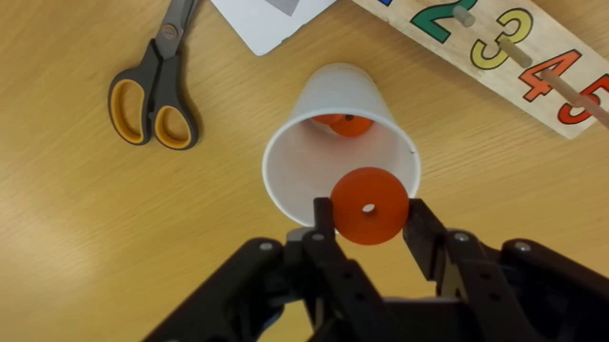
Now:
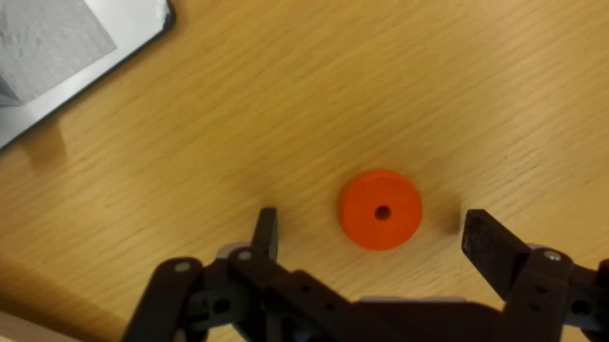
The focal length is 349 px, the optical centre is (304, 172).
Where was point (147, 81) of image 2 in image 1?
out of view
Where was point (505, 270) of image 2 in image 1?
on the gripper
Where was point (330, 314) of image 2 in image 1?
on the gripper
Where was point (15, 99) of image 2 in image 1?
out of view
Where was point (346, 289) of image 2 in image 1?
out of view
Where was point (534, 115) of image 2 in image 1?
out of view
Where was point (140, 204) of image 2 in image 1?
out of view
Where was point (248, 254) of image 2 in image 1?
on the gripper
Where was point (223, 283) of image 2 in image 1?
on the gripper
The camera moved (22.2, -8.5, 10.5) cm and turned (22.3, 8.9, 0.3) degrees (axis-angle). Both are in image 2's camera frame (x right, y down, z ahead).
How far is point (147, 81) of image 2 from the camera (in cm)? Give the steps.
Match in image 1: out of view, so can't triangulate
Estimated depth ~ 13.8 cm
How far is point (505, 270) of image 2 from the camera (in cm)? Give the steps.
Match in image 1: it moves with the camera, so can't triangulate
Estimated depth ~ 12.7 cm
